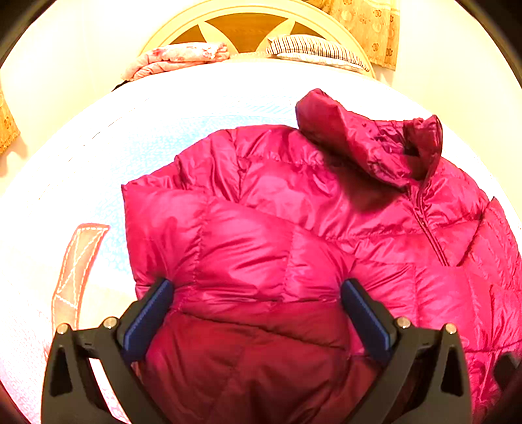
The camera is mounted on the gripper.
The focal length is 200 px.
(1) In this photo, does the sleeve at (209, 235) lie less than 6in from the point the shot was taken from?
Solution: Yes
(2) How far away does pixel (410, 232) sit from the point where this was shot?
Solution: Roughly 4.5in
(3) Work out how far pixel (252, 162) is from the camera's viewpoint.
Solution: Roughly 5.1in
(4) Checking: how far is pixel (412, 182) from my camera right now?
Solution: Roughly 5.6in
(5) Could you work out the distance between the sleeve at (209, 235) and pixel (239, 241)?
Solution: Roughly 0.6in
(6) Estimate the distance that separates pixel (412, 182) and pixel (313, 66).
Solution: Roughly 35.4in
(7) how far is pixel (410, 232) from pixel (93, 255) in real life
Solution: Roughly 9.3in
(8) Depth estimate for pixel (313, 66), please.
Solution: Roughly 27.6in
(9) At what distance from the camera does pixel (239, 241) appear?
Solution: Roughly 3.7in
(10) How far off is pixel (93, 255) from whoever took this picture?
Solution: Roughly 4.4in
